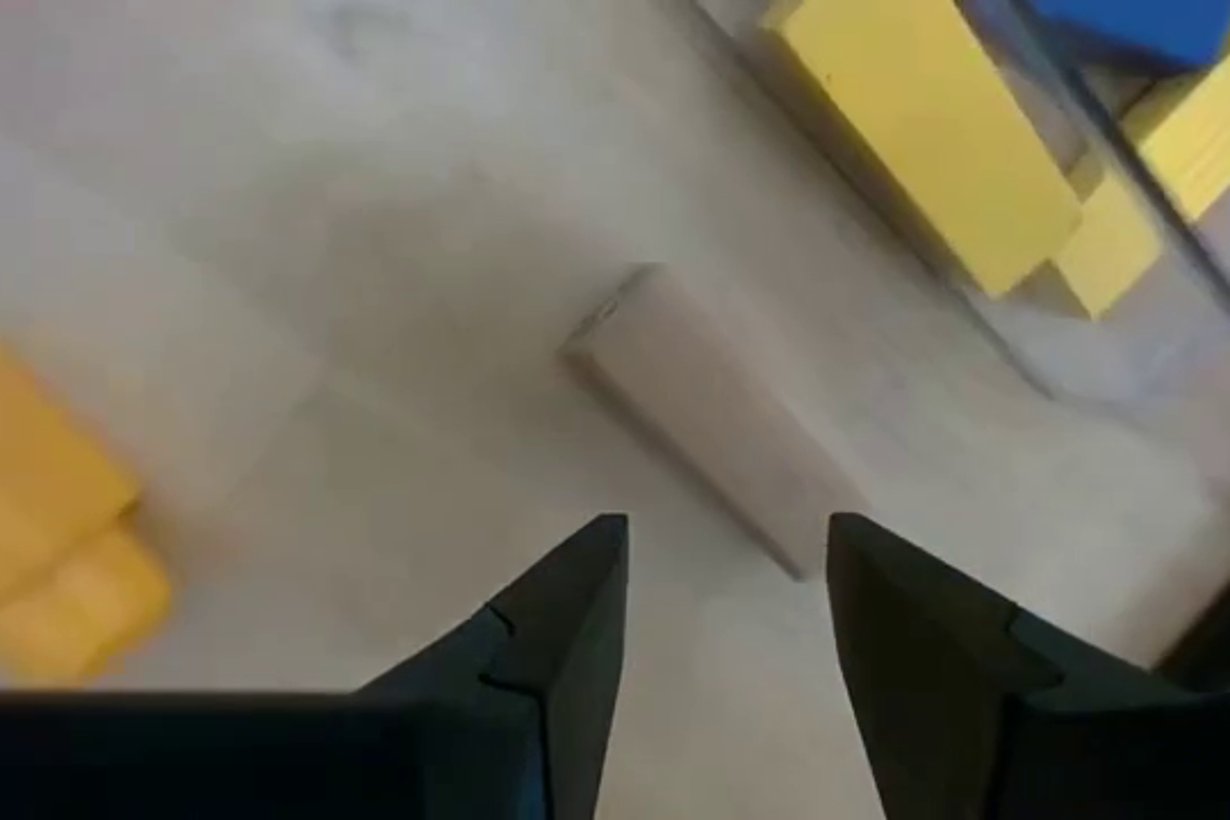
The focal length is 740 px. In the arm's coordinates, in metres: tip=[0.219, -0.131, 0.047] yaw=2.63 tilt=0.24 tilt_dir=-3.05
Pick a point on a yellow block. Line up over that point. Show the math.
Yellow block: pixel (19, 536)
Where the gripper would land: (654, 439)
Offset right in the image ≈ -0.110 m
Offset up in the image ≈ -0.004 m
Image right, in the arm's axes = (cos(yaw), sin(yaw)) = (cos(2.63), sin(2.63)) = (-0.872, 0.490)
Image up, in the arm's axes = (-sin(yaw), cos(yaw)) = (-0.490, -0.872)
Move = offset right × image right + offset up × image up = -0.110 × (-0.872, 0.490) + (-0.004) × (-0.490, -0.872) = (0.098, -0.050) m
New position = tip + move = (0.219, -0.131) + (0.098, -0.050) = (0.317, -0.181) m
Distance to move = √(0.098² + (-0.050)²) = 0.110 m
Already lined up (within 0.02 m)? 0.110 ≥ 0.02, so no
